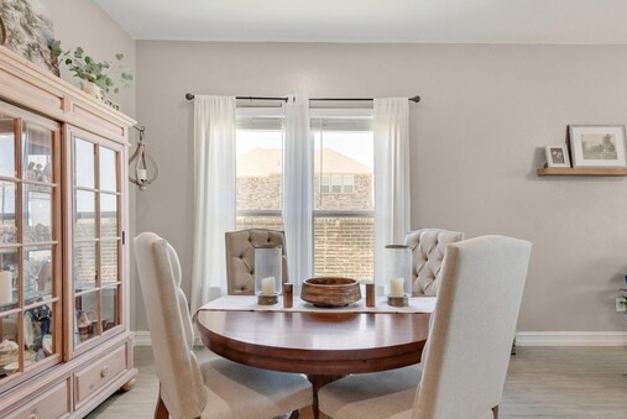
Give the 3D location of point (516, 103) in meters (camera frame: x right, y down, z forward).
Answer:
(1.87, -0.98, 3.46)

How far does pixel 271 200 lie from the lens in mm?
3467

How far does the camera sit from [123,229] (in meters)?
2.55

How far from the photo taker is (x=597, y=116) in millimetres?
3424

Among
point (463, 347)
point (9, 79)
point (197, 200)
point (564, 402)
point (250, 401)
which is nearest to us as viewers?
point (463, 347)

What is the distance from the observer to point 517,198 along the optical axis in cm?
343

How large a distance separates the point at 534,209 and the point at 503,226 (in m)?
0.32

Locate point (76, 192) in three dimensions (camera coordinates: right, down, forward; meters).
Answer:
(-1.31, -0.09, 2.15)

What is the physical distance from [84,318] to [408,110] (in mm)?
2903

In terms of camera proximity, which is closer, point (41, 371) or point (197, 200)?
point (41, 371)

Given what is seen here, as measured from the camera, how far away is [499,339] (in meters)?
1.20

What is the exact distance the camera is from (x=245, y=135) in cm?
350

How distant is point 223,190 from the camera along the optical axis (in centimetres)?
337

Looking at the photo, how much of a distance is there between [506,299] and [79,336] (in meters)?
2.17

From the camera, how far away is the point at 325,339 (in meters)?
1.33

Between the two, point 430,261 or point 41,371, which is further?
point 430,261

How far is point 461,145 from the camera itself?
346 centimetres

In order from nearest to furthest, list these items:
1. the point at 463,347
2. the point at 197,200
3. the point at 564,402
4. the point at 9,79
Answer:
1. the point at 463,347
2. the point at 9,79
3. the point at 564,402
4. the point at 197,200

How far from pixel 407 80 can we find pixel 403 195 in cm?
107

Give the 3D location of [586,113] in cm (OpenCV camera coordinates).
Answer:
(252, -89, 343)

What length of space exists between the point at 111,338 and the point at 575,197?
12.9 feet

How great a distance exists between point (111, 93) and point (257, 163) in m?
1.27

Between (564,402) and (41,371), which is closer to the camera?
(41,371)
